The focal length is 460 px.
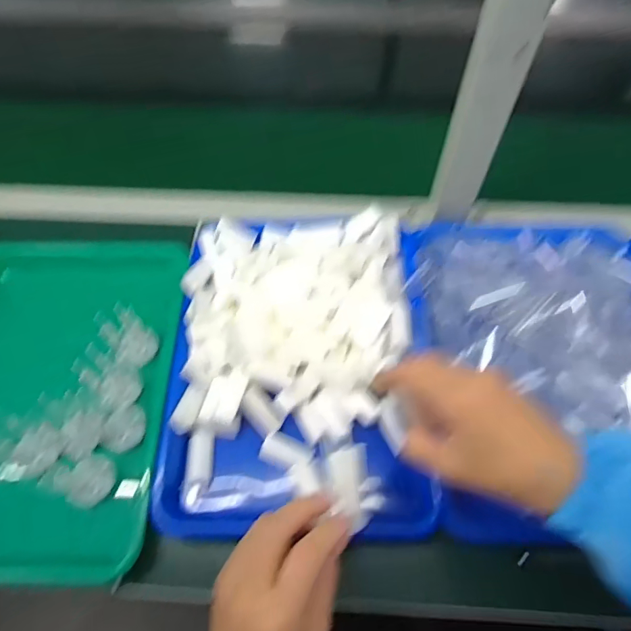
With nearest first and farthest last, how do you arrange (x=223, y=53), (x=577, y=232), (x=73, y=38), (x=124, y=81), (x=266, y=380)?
(x=266, y=380) → (x=577, y=232) → (x=73, y=38) → (x=124, y=81) → (x=223, y=53)

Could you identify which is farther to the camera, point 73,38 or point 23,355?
point 73,38

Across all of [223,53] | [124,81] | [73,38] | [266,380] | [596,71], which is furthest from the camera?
[596,71]

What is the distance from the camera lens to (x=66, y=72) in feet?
2.857

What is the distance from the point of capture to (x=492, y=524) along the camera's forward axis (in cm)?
37.5

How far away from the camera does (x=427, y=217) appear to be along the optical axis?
56.4cm

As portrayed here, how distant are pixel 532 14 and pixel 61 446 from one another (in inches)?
21.01

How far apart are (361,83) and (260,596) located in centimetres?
124.1

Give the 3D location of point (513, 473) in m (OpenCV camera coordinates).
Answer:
(0.125, 0.100, 0.294)

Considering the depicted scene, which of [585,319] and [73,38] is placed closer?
[585,319]

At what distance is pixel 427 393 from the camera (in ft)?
1.100

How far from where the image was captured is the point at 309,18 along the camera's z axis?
3.633 feet

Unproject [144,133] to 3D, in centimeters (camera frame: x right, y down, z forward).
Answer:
(-37.4, -39.9, 101.7)

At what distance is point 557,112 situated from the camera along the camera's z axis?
1.812 m

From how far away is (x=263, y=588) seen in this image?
277mm

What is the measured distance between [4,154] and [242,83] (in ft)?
1.819

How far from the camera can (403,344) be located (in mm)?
443

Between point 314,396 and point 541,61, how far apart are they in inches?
73.17

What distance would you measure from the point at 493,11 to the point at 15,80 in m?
0.851

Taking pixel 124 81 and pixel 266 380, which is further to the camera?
pixel 124 81

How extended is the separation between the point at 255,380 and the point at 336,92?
1031mm

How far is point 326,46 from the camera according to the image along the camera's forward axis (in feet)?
3.773

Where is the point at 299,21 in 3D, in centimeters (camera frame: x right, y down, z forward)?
(-3.8, -70.3, 111.1)
